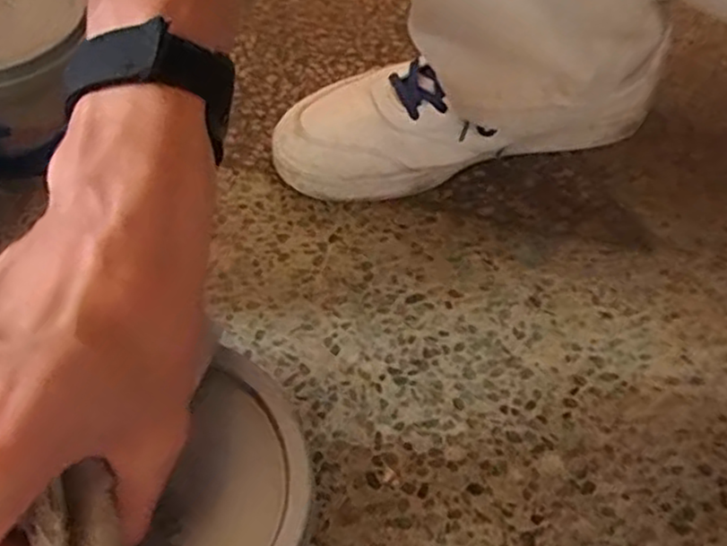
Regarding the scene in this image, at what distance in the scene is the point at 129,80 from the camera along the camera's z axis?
234mm

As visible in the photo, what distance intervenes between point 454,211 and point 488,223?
0.024m

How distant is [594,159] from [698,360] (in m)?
0.162

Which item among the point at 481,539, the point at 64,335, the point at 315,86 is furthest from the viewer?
the point at 315,86

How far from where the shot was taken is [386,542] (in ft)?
1.234

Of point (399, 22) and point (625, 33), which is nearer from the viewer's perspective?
point (625, 33)

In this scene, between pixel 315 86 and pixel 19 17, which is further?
pixel 315 86

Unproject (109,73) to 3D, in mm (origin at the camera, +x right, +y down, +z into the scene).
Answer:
(-87, -68, 235)

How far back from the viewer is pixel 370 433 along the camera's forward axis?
1.340 feet

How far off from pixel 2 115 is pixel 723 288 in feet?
1.507

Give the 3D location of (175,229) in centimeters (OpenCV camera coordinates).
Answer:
(-6.3, -1.4, 23.1)

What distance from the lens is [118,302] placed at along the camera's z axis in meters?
0.213

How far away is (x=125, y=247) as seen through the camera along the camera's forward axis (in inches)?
8.60

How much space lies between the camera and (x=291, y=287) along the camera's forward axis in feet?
1.500

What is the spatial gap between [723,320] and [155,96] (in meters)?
0.387

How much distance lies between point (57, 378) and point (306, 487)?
0.114m

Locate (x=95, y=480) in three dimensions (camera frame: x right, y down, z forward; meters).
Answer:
(-0.085, 0.065, 0.218)

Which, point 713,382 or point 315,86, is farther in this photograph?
point 315,86

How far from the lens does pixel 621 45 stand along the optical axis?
43.9 centimetres

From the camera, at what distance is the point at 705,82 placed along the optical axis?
1.943ft

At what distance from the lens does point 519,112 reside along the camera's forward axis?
1.477ft

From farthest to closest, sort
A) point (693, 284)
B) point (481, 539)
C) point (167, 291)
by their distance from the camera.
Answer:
1. point (693, 284)
2. point (481, 539)
3. point (167, 291)

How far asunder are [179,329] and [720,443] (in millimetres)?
330
